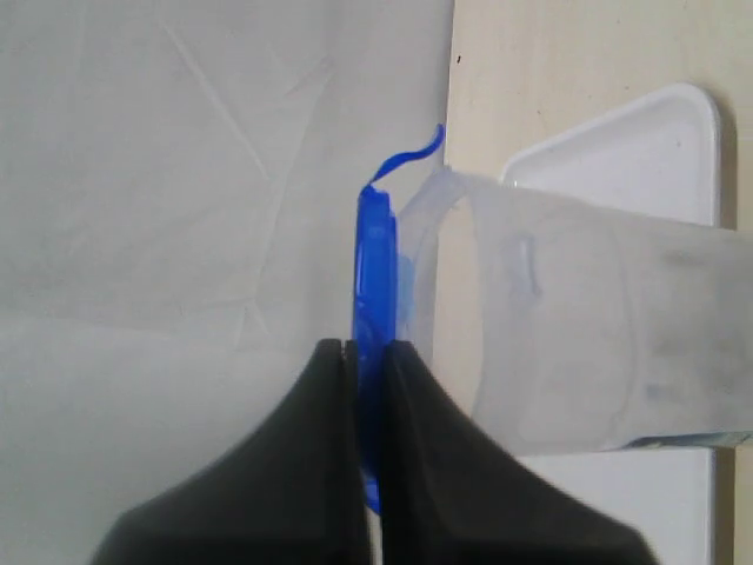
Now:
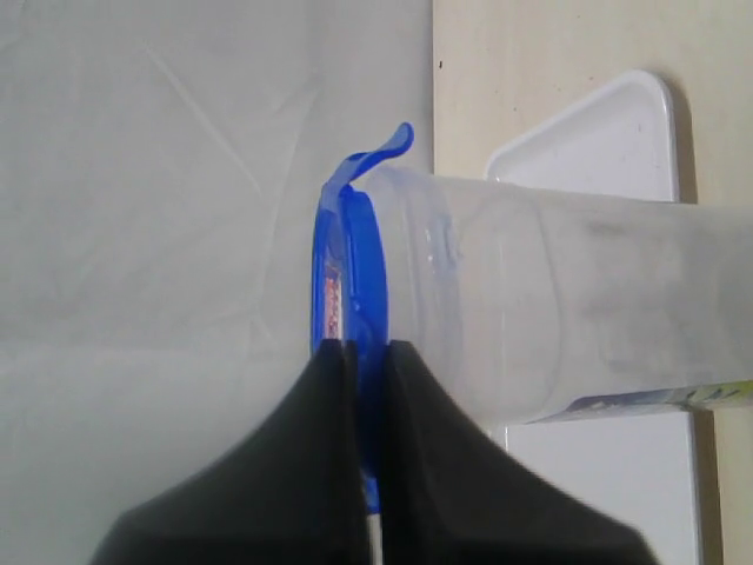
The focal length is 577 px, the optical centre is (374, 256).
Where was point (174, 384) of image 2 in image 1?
[163, 368]
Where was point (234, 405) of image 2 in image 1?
[223, 394]
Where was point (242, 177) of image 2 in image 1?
[248, 159]
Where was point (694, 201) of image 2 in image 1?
[734, 227]
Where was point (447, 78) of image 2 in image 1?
[465, 73]
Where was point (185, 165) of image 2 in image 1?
[189, 142]
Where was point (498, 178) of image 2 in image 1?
[516, 181]
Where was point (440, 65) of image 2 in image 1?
[458, 59]
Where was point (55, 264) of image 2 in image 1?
[47, 235]
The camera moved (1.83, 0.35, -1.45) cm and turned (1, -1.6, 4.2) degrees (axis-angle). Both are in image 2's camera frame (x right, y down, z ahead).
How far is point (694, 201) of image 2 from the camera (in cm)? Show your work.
Same point in image 1: (734, 227)
Lens distortion: small
Corrected for the turn = (734, 227) rotated by (-1, 1.6, -4.2) degrees = (754, 209)
Shift in x = 754 - 694 = 60 px
Pixels from centre = 754 - 374 = 380 px
Depth = (focal length * move right - pixels from centre * move ahead) / shift = (577 * 1.83 - 380 * (-1.45)) / 60 = (1055.91 - (-551)) / 60 = 1606.91 / 60 = 26.8 cm
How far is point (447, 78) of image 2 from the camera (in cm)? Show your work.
Same point in image 1: (465, 73)
Lens distortion: small
Corrected for the turn = (465, 73) rotated by (-1, 1.6, -4.2) degrees = (468, 76)
Shift in x = 468 - 447 = 21 px
Pixels from centre = 468 - 374 = 94 px
Depth = (focal length * move right - pixels from centre * move ahead) / shift = (577 * 1.83 - 94 * (-1.45)) / 21 = (1055.91 - (-136.3)) / 21 = 1192.21 / 21 = 56.8 cm
